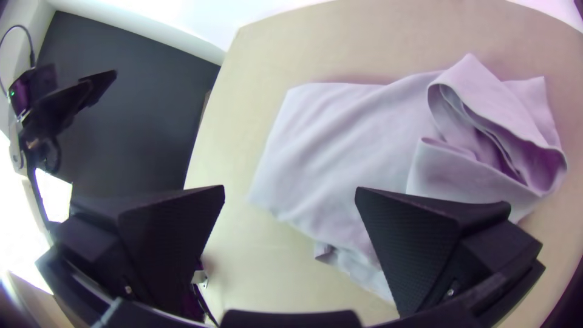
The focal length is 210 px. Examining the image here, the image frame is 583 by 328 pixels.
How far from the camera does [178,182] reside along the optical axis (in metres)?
1.421

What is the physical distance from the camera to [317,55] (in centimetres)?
29.8

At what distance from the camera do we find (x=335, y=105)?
21.5 centimetres

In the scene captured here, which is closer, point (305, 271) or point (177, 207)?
point (177, 207)

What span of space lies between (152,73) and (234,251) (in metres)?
1.378

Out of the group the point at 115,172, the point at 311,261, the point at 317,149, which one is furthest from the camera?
the point at 115,172

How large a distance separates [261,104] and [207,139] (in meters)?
0.245

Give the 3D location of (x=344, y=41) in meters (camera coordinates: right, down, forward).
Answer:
(0.076, -0.138, 0.266)

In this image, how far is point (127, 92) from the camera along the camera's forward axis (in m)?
1.083

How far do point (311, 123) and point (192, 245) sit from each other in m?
0.175

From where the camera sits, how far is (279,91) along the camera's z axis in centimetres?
34.7

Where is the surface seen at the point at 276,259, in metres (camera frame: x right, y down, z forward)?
(-0.020, 0.176, 0.267)

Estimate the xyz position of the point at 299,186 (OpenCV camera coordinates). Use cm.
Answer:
(0.9, 4.8, 20.8)

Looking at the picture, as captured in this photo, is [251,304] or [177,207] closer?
[177,207]

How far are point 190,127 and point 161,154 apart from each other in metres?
0.306

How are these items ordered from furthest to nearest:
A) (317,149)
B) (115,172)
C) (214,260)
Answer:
(115,172)
(214,260)
(317,149)

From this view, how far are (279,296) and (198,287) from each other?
0.368 meters

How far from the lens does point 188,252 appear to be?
6.8 centimetres

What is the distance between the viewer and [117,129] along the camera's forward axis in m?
1.065

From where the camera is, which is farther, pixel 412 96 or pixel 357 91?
pixel 357 91

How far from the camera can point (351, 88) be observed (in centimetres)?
21.2

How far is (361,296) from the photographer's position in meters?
0.166

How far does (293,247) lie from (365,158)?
163 millimetres
